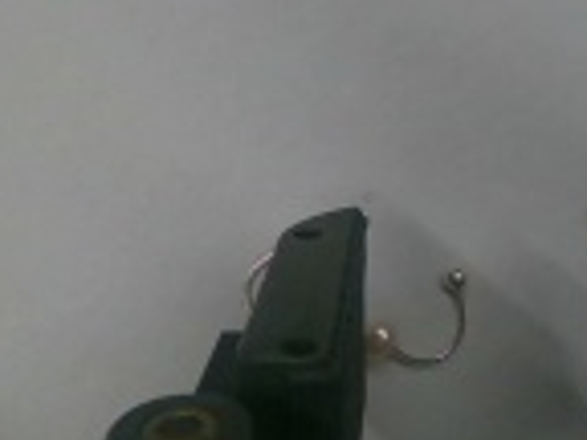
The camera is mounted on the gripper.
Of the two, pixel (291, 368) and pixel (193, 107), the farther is pixel (193, 107).
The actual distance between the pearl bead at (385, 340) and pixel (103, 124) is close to 4.6cm.
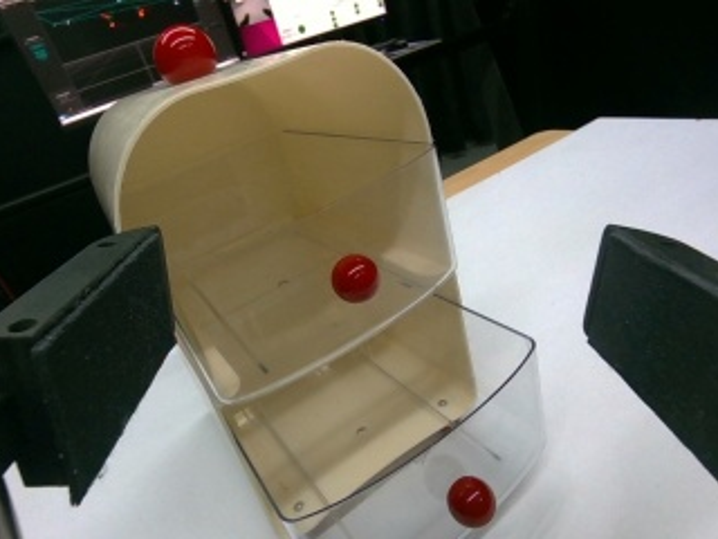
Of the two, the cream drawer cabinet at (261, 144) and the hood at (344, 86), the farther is the cream drawer cabinet.
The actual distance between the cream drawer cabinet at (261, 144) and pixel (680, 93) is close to 118.8cm.
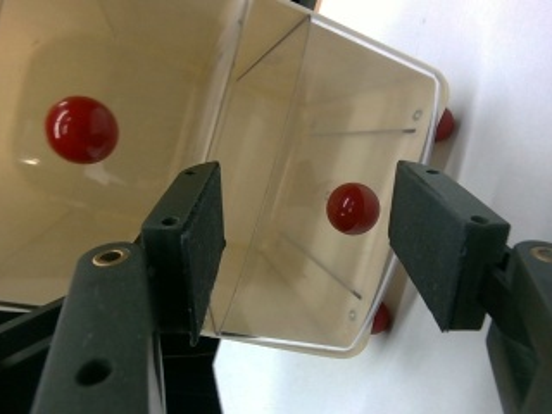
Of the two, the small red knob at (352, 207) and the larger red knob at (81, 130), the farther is the small red knob.
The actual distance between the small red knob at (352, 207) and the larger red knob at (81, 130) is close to 8.0cm.
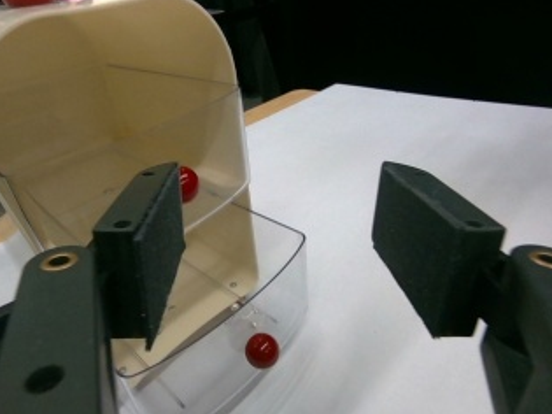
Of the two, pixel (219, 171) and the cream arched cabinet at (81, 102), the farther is the cream arched cabinet at (81, 102).
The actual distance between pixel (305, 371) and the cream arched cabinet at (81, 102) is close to 25.9cm.
